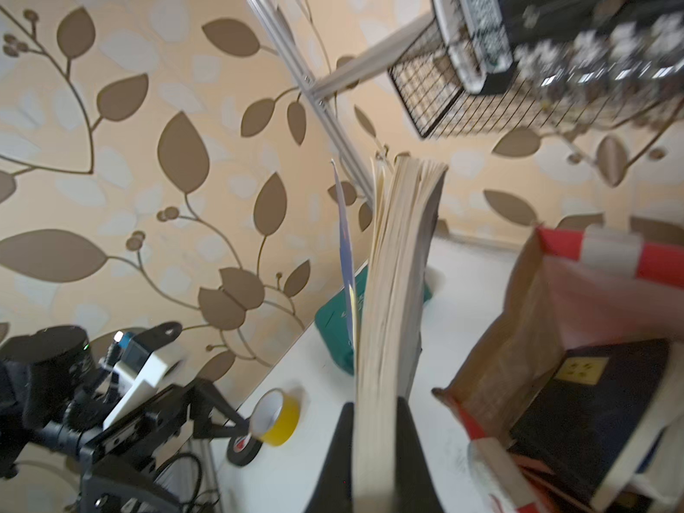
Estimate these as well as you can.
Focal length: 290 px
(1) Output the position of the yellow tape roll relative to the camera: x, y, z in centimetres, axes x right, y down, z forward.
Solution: (-19.5, 32.2, 61.6)
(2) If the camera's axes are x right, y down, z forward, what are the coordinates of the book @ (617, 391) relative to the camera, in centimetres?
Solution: (21.1, 10.8, 24.5)
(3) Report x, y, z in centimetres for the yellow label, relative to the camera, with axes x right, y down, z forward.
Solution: (21.4, 10.8, 29.1)
